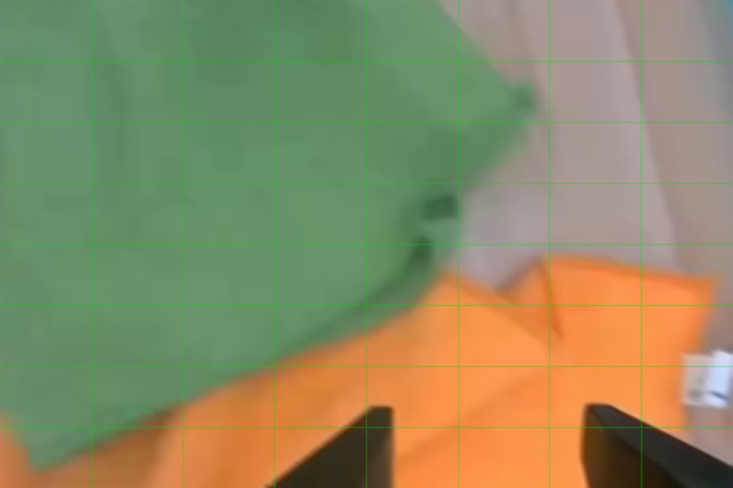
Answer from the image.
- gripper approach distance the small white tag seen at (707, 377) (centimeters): 13
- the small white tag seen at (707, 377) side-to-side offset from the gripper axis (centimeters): right: 10
